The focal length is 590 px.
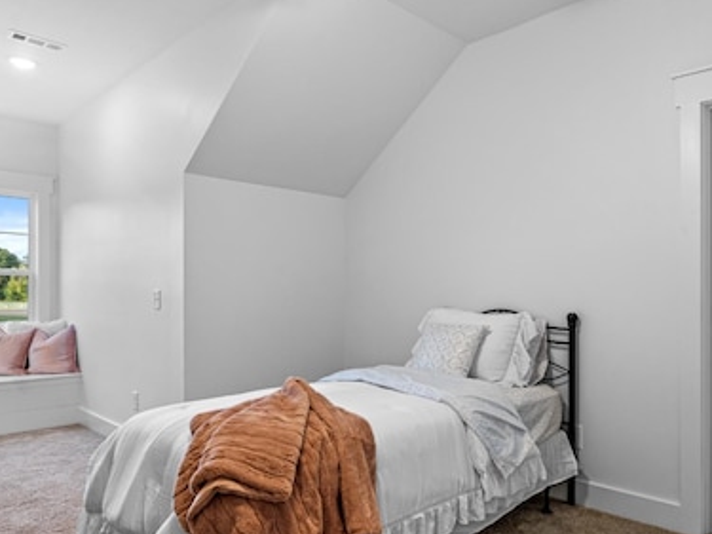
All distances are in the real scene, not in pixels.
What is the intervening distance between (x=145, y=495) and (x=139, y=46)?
3.00 metres

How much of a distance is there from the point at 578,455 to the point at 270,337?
2096 millimetres

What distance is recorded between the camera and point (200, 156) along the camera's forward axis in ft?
11.9

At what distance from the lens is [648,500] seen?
2543 millimetres

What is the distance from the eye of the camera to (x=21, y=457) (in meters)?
4.10

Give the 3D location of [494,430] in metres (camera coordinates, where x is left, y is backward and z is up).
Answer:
(-0.58, -2.34, -0.68)

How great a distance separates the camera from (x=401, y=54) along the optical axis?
3536 millimetres

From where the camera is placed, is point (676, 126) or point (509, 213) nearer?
point (676, 126)

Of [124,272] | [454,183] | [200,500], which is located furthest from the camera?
[124,272]

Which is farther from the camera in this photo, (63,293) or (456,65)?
(63,293)

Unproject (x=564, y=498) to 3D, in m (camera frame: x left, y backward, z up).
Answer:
(-1.09, -2.86, -1.21)

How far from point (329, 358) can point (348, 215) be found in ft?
3.44

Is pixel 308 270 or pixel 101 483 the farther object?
pixel 308 270

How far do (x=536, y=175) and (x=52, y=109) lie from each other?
4.04 metres

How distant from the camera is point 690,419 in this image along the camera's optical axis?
2.42 metres

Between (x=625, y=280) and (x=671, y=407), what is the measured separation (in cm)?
64

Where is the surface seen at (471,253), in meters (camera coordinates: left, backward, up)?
(-0.70, -3.45, 0.07)

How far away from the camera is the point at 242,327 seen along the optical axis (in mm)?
3852

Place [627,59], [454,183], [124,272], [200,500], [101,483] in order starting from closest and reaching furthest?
1. [200,500]
2. [101,483]
3. [627,59]
4. [454,183]
5. [124,272]

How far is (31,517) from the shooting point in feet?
9.75

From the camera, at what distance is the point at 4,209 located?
5.48 m

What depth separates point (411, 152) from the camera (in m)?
3.90

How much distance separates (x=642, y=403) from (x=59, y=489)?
316cm
